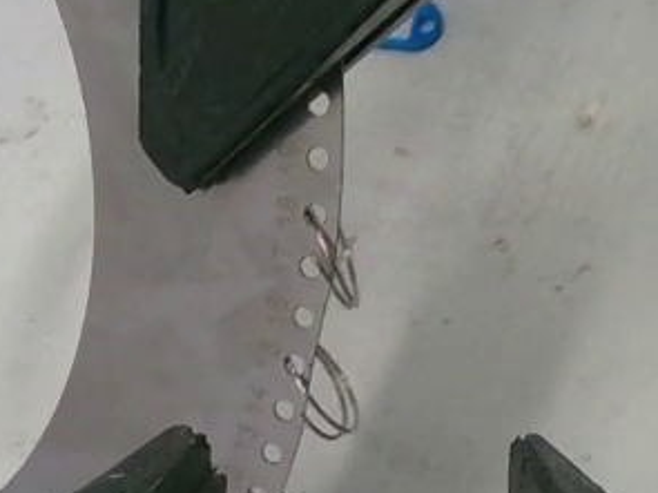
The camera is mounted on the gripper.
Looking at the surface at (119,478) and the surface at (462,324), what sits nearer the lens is the surface at (119,478).
